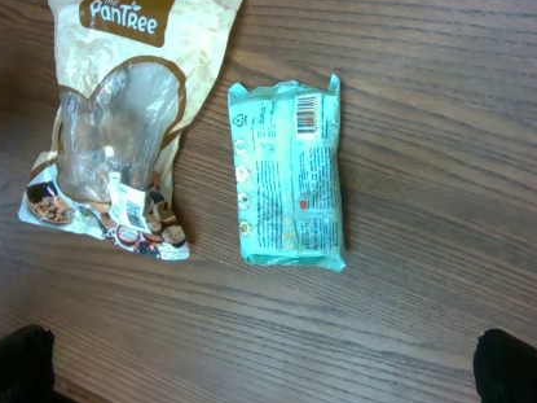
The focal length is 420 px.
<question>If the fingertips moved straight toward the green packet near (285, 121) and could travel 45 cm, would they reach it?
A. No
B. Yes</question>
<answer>B</answer>
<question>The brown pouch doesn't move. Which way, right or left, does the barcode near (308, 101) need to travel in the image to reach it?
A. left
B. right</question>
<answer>A</answer>
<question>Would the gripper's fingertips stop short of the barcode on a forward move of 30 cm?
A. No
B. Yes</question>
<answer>A</answer>
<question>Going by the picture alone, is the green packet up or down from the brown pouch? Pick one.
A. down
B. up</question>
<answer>A</answer>
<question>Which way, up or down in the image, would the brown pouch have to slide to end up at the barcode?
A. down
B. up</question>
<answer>A</answer>
